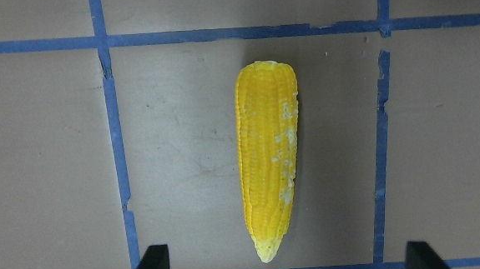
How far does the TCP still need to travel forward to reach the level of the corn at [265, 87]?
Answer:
around 13.9 cm
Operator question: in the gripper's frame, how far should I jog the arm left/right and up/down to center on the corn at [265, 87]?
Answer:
0.4 cm to the left / 6.4 cm up
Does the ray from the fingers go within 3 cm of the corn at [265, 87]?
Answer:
no
